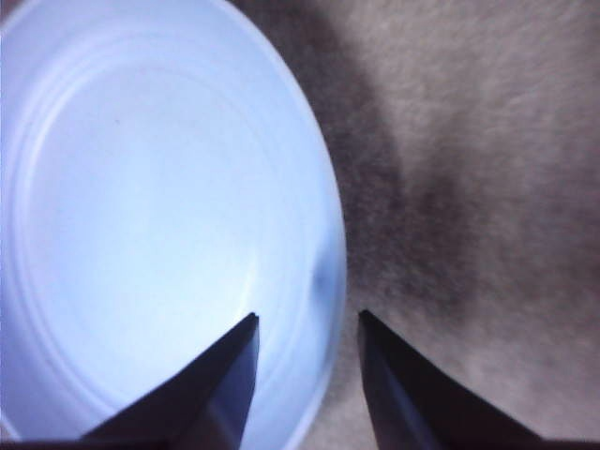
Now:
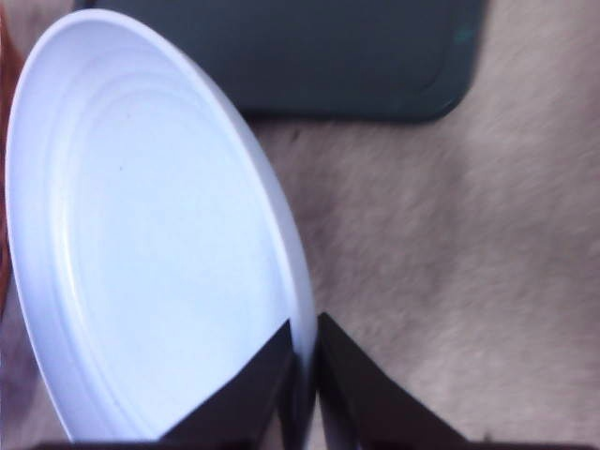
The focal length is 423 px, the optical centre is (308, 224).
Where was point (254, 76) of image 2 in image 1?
out of view
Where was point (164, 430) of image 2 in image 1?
[122, 402]
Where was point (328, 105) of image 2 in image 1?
out of view
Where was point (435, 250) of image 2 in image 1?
[532, 176]
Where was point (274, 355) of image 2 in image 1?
on the gripper
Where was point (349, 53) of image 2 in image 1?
out of view
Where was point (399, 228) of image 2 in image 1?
[475, 136]
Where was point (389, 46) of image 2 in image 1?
out of view
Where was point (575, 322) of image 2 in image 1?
out of view
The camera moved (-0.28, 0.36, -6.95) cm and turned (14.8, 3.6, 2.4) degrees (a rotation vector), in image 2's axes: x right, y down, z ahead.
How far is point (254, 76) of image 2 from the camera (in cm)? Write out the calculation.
Match in image 1: out of view, so can't triangulate
Depth ≈ 23.4 cm
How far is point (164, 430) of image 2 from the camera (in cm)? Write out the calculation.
Match in image 1: (122, 402)
Lens distortion: small
Corrected for the turn = (122, 402) rotated by (-14.8, -3.6, -2.4) degrees = (66, 570)
Parallax in y = 570 − 430 = 140 px
Pixels from centre = 570 − 224 = 346 px
Depth = (focal length × move down − pixels from centre × move ahead) ÷ parallax = (423 × 0.36 − 346 × (-6.95)) ÷ 140 = (152.28 − (-2404.7)) ÷ 140 = 2556.98 ÷ 140 = 18.3 cm
